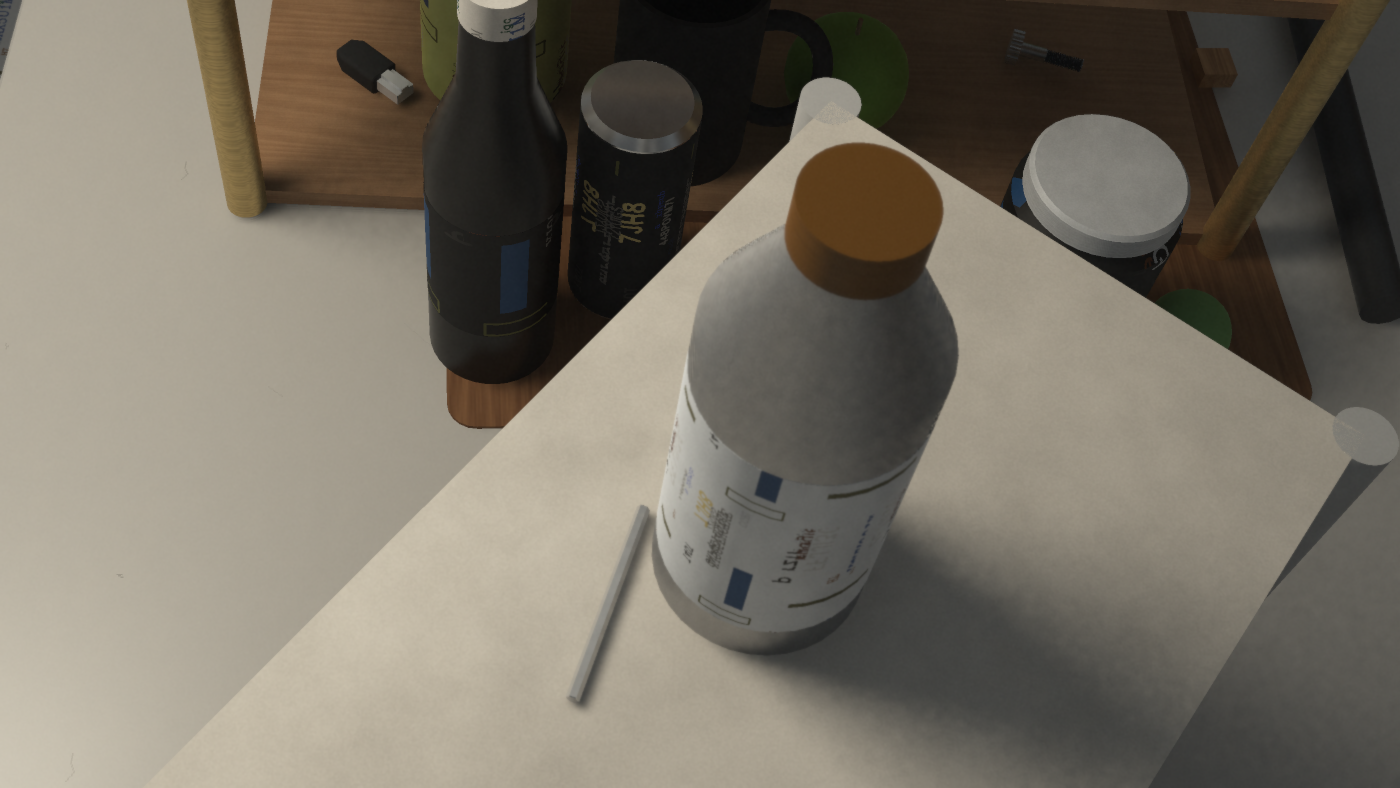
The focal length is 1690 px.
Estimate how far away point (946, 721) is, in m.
0.445
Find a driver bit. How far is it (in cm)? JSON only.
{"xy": [607, 604], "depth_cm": 44.9}
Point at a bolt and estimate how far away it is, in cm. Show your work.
Pixel: (1038, 53)
Opposite edges: (1008, 45), (1081, 66)
Apparent span = √((1081 - 1008)² + (66 - 45)²) = 76 px
Physical span ≈ 4.3 cm
Depth = focal length × physical span / apparent span = 1690 × 4.3 / 76 = 95.6 cm
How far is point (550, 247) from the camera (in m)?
0.734
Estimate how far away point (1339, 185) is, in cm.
90.9
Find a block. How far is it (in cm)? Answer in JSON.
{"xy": [1213, 67], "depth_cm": 95.5}
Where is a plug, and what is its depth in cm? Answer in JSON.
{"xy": [373, 70], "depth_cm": 86.9}
